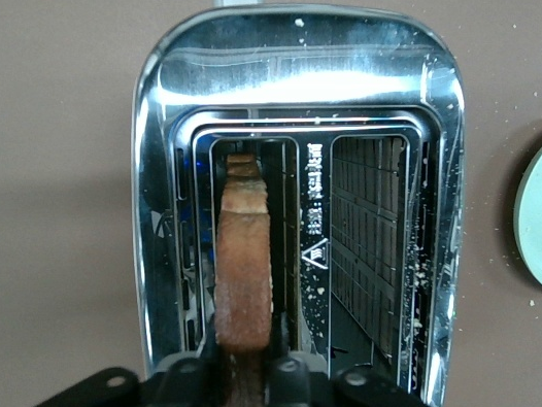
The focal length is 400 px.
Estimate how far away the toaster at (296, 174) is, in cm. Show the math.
Actual size ≈ 13.0 cm
Endpoints: (282, 338), (312, 5)
Apparent size = √((312 − 282)² + (338 − 5)²) = 334 px
Distance = focal length × actual size ÷ apparent size = 400 × 13.0 ÷ 334 = 15.6 cm
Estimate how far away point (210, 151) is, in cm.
16.4
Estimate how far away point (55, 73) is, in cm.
30.9
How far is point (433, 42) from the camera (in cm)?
17.4
